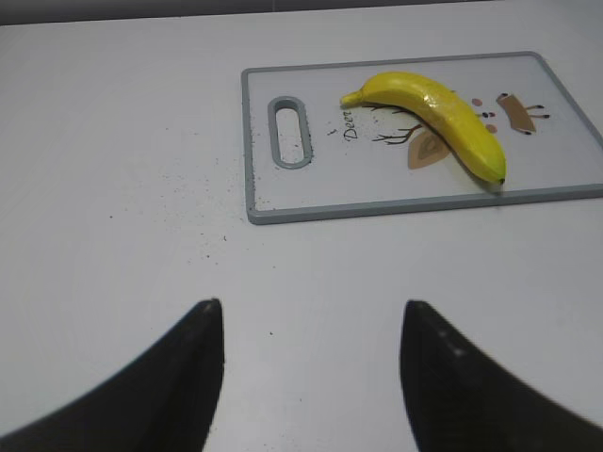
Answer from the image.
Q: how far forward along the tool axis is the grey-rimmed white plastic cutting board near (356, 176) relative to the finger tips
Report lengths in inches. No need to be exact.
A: Roughly 13 in.
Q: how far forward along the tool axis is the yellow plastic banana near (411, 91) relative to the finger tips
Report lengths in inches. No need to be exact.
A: Roughly 15 in.
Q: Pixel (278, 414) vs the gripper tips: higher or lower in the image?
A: In the image, pixel (278, 414) appears lower than the gripper tips.
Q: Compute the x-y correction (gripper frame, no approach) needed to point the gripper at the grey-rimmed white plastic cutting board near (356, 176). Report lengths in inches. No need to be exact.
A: The sideways and vertical offset from the gripper's axis to the grey-rimmed white plastic cutting board near (356, 176) is 2 in to the right and 2 in down.
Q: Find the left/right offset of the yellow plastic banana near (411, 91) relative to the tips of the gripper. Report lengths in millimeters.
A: 106 mm to the right, more or less.
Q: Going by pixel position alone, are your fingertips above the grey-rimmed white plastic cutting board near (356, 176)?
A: No.
